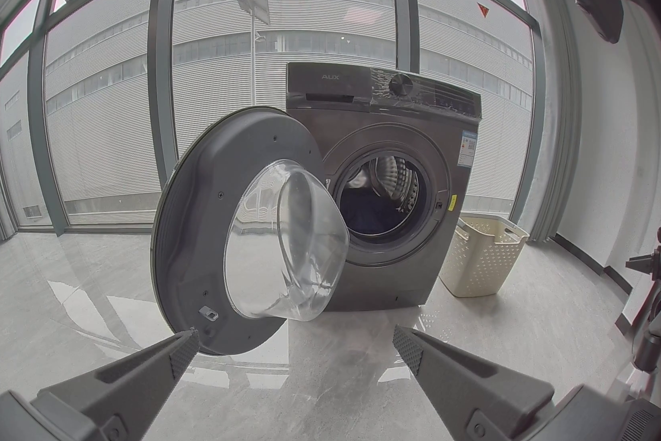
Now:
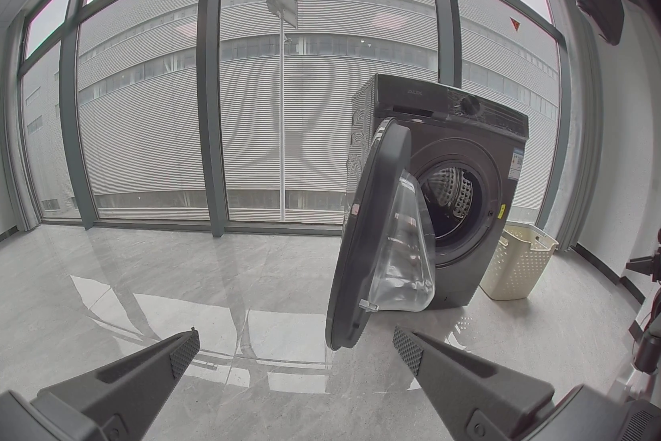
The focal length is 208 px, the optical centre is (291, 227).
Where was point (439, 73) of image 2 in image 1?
[396, 63]
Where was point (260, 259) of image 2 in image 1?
hidden
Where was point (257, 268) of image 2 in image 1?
hidden
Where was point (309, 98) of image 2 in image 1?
[260, 95]
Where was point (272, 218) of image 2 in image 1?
hidden
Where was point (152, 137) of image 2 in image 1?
[113, 142]
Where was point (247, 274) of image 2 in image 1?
hidden
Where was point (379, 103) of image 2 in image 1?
[289, 93]
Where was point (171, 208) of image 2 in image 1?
[135, 211]
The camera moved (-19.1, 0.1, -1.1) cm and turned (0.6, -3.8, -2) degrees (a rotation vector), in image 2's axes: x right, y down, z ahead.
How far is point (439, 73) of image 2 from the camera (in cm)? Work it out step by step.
Match in image 1: (396, 63)
Lens distortion: too large to triangulate
Estimated depth: about 95.0 cm
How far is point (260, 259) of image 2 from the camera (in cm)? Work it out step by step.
Match in image 1: hidden, so can't triangulate
Estimated depth: about 116.7 cm
